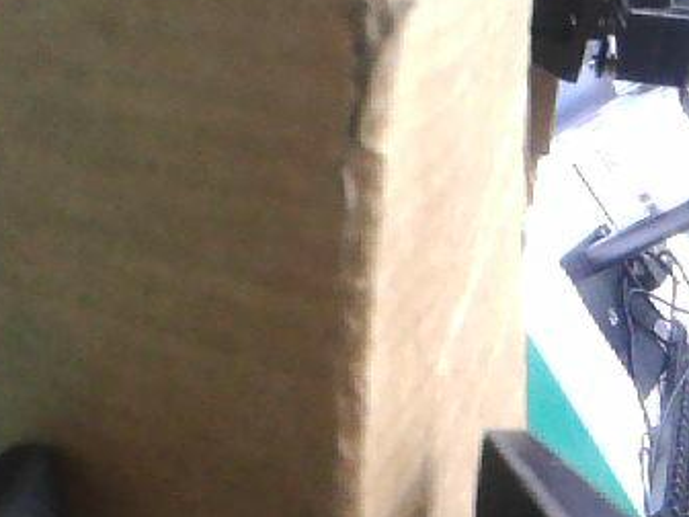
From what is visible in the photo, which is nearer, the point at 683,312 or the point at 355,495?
the point at 355,495

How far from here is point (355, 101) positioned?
0.085 metres

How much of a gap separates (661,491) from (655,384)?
14.0 centimetres

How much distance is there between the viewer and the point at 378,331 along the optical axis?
9.5 cm

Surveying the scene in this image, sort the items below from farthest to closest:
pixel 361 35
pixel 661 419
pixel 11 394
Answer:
pixel 661 419 > pixel 11 394 > pixel 361 35

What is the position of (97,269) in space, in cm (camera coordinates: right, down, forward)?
(-2.5, 0.1, 10.2)

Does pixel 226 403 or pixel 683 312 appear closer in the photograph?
pixel 226 403

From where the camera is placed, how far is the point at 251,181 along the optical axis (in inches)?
3.59

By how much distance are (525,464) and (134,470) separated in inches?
1.65

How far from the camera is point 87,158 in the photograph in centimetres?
9.7

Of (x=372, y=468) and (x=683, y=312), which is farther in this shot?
(x=683, y=312)

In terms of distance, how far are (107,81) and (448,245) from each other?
0.149 ft

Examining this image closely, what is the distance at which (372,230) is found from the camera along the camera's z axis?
90 mm

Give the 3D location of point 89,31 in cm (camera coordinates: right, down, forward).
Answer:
(-2.3, -2.1, 9.2)

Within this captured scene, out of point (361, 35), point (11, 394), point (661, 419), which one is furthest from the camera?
point (661, 419)

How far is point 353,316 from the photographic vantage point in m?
0.093

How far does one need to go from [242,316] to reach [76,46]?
30mm

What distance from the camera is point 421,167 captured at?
10.1 centimetres

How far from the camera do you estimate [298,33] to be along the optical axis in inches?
3.33

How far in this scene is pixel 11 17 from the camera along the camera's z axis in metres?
0.094

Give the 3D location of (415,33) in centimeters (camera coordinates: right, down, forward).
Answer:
(0.6, -2.0, 8.9)

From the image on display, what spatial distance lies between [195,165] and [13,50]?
2.2cm
